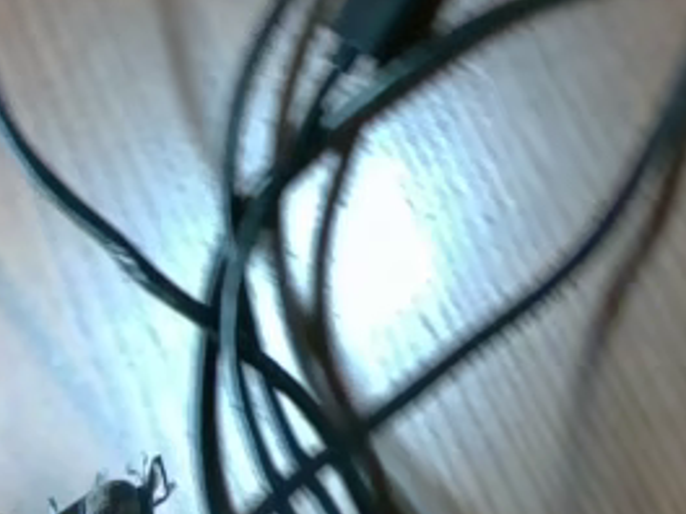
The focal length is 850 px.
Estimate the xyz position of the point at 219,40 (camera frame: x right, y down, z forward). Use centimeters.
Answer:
(-2.9, -5.2, 20.6)

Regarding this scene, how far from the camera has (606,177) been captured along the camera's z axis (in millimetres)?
167

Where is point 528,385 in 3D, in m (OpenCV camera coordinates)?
(0.041, 0.028, 0.181)

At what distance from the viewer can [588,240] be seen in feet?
0.56

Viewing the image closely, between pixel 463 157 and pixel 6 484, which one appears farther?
pixel 6 484

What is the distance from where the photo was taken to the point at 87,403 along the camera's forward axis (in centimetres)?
24.2

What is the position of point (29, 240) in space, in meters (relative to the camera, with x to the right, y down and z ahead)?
(-0.085, -0.005, 0.244)

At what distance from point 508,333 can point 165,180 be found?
9.6 centimetres

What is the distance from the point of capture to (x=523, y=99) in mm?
173

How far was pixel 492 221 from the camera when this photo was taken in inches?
7.08

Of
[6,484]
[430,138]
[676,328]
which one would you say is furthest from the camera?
[6,484]

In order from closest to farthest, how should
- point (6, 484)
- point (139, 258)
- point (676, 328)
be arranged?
point (676, 328) → point (139, 258) → point (6, 484)

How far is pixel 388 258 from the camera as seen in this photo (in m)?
0.19

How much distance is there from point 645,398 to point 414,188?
67 millimetres

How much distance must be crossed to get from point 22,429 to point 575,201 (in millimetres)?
174

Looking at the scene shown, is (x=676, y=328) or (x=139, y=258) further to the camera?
(x=139, y=258)

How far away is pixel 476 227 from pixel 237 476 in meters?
0.09

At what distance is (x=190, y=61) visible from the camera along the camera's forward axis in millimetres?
211

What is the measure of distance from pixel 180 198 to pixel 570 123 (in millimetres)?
100

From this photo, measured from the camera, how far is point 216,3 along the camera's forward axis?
0.21 m

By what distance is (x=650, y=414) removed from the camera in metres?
0.17

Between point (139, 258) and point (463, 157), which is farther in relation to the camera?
point (139, 258)

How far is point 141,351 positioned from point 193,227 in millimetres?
38
